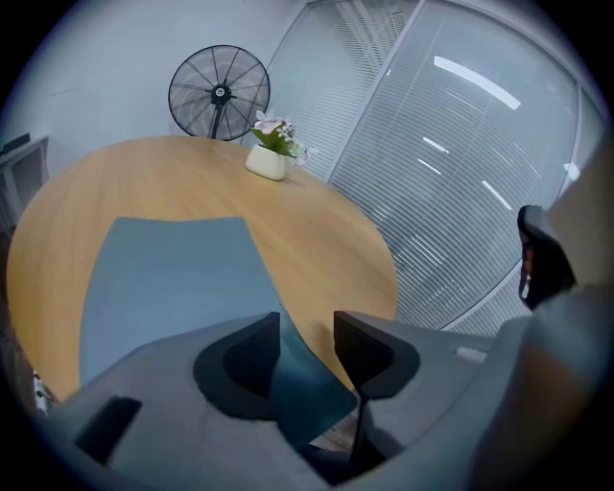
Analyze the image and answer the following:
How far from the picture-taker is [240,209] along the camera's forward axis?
8.76 inches

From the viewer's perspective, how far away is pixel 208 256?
4.77 inches

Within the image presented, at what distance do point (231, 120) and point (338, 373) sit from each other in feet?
4.881

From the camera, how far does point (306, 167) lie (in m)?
0.874

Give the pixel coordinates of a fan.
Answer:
[220, 93]

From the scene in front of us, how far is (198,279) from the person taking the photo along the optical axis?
0.106 metres

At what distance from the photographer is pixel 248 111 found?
2.866 ft

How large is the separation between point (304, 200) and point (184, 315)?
1.136 feet

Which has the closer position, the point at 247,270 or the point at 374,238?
the point at 247,270

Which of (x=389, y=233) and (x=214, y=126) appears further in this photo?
(x=214, y=126)

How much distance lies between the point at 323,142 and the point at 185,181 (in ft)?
2.640

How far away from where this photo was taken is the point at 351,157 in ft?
2.321

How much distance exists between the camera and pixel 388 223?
2.240 feet

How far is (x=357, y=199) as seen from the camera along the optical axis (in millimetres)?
750

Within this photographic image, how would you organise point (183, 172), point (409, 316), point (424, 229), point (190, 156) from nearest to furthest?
1. point (183, 172)
2. point (190, 156)
3. point (424, 229)
4. point (409, 316)

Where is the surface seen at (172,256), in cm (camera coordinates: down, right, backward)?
(1.4, -12.8, -10.9)

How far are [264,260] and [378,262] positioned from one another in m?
0.242

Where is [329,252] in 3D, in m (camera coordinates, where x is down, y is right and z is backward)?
(0.018, 0.039, -0.237)

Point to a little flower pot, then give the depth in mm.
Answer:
(266, 161), 369 mm
